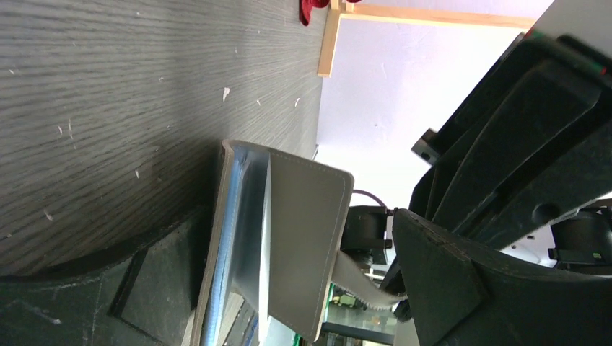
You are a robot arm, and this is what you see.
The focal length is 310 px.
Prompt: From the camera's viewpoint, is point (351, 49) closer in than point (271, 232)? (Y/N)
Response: N

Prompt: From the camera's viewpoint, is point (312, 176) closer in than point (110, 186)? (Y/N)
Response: N

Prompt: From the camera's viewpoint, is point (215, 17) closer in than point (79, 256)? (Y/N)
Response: N

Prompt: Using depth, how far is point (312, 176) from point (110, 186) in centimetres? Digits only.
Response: 8.8

